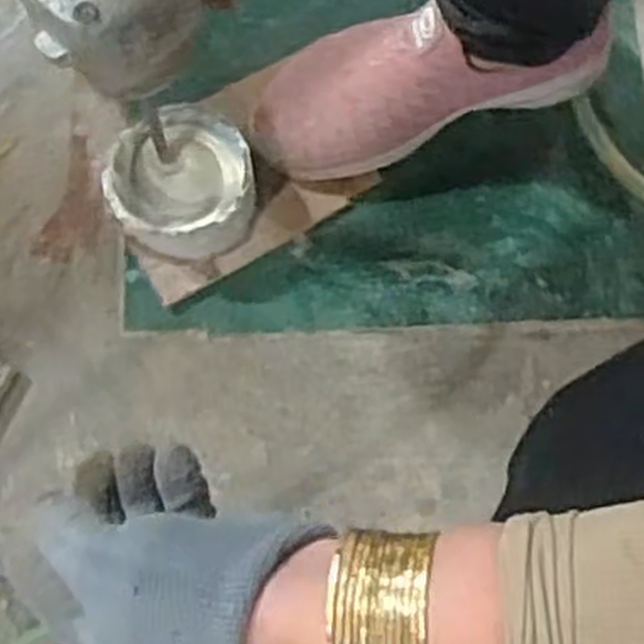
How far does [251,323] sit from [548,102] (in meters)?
0.240

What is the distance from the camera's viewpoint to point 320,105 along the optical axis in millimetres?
573

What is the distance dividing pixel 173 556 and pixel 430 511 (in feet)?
0.915

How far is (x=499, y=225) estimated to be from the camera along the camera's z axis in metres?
0.601

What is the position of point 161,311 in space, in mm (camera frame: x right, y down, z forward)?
(-98, -8, 593)

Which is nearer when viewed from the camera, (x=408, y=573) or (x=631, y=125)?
(x=408, y=573)

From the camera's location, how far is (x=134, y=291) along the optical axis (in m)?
0.597

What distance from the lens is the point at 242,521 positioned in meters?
0.348

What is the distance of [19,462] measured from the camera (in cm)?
58.1

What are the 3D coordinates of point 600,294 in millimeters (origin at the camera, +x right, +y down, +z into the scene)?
(179, -18, 596)

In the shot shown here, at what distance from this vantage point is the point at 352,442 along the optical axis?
58.4cm

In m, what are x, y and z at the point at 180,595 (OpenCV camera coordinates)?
(-0.045, 0.087, 0.320)

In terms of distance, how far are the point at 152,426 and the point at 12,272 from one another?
13.2 centimetres

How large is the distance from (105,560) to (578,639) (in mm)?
155

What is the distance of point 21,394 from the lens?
58.9 cm

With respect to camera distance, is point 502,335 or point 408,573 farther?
point 502,335

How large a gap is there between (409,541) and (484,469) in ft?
0.893

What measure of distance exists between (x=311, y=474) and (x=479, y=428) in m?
0.105

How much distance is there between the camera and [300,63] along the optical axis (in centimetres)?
59.4

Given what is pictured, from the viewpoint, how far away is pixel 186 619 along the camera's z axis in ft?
1.041

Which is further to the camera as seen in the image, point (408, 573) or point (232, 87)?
point (232, 87)
